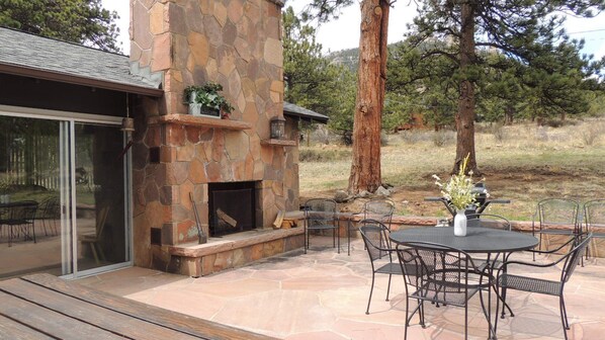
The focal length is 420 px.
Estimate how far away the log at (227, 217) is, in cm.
625.0
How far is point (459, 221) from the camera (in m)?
3.74
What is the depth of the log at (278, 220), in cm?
675.4
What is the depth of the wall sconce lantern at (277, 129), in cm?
675.0
